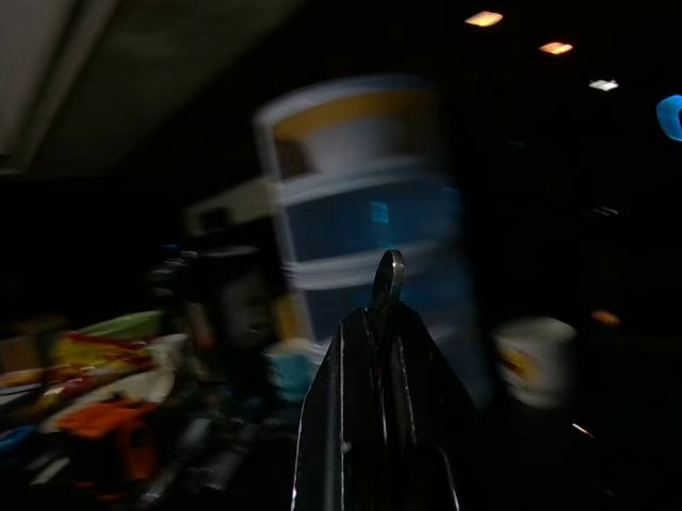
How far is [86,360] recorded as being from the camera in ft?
3.109

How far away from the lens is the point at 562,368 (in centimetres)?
49.1

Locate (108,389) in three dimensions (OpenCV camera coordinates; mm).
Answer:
(-489, 305, 905)

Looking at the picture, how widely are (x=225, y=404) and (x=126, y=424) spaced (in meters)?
0.184

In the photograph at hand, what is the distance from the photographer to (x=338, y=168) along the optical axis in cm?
52.2

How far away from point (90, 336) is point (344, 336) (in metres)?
1.046

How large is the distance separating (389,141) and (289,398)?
1.425ft

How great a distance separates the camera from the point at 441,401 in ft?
0.243

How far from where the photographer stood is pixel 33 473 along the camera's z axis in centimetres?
62.5

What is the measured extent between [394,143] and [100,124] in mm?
793

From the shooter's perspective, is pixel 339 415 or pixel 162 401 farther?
pixel 162 401

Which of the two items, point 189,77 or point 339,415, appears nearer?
point 339,415

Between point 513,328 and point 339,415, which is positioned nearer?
point 339,415

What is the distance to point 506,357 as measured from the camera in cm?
52.3

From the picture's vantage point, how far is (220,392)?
27.87 inches

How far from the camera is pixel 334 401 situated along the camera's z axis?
0.238 ft

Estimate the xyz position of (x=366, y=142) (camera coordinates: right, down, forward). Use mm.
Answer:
(30, -120, 502)
